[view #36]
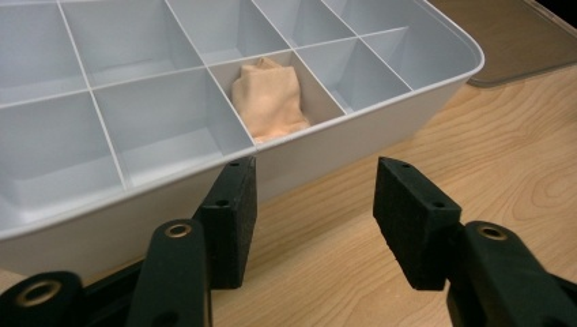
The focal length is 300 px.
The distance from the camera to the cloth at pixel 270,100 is seven inches.
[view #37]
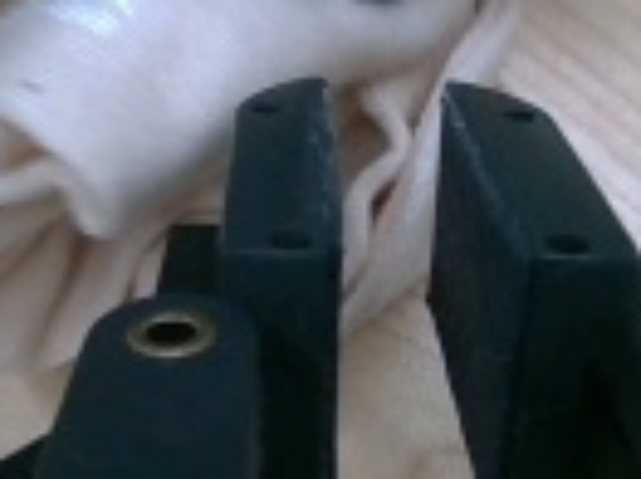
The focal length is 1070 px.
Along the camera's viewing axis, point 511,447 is three inches out.
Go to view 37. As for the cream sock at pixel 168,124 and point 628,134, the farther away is point 628,134.
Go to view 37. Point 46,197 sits four inches from the camera.
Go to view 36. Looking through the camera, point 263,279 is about seven inches away.
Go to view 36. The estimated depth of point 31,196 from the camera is seven inches.
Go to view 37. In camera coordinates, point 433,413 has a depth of five inches.
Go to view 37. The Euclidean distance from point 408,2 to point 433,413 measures two inches.
